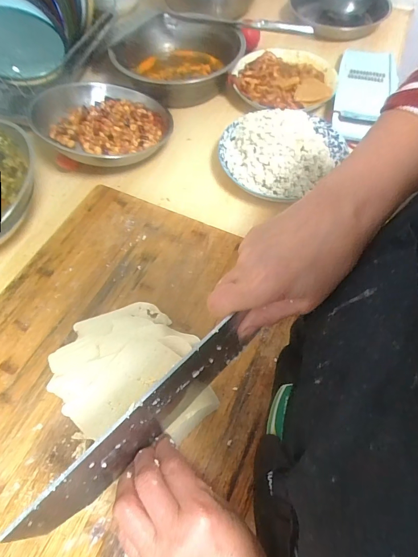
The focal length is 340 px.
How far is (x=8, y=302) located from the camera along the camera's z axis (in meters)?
0.431

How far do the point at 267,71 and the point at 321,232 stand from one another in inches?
22.36

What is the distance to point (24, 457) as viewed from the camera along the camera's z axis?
1.134 ft

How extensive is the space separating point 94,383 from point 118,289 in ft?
0.443

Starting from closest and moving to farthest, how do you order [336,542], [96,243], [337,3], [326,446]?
[336,542], [326,446], [96,243], [337,3]

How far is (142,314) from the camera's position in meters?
0.415

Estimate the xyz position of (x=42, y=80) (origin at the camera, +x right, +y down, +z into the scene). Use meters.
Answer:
(-0.325, -0.386, 0.669)

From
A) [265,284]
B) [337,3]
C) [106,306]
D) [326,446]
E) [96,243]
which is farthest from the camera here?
[337,3]

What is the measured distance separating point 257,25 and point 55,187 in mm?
494

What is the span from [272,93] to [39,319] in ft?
1.789

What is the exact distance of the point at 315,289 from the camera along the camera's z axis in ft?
0.763

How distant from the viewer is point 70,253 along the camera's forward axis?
467 mm

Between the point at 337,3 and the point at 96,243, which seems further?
the point at 337,3

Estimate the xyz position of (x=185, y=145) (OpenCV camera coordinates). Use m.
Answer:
(-0.041, -0.238, 0.615)

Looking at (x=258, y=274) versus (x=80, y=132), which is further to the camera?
(x=80, y=132)

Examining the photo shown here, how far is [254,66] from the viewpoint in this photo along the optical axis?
2.196 feet

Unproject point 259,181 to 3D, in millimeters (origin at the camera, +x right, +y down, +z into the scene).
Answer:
(76, -145, 511)

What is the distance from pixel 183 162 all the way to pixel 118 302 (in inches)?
11.47

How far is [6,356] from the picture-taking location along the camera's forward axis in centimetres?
39.6

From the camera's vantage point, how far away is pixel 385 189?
23.6 centimetres

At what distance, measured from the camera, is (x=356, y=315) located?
204 mm

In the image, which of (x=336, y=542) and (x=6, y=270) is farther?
(x=6, y=270)

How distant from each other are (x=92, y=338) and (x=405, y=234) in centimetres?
31.2
